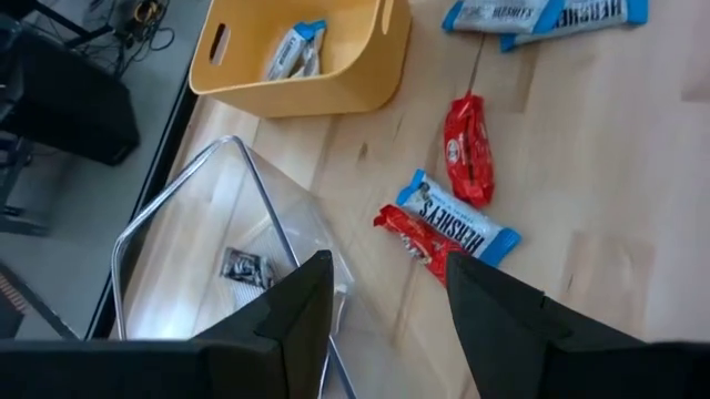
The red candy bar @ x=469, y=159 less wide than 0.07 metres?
Yes.
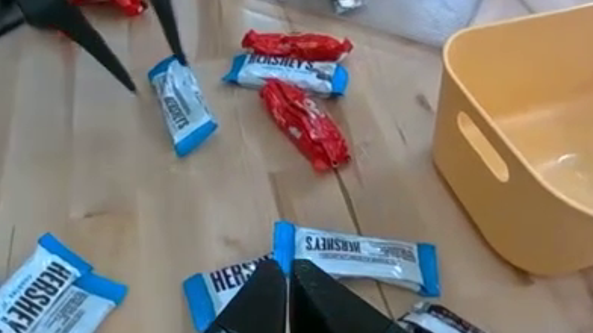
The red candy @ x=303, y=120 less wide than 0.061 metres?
Yes.
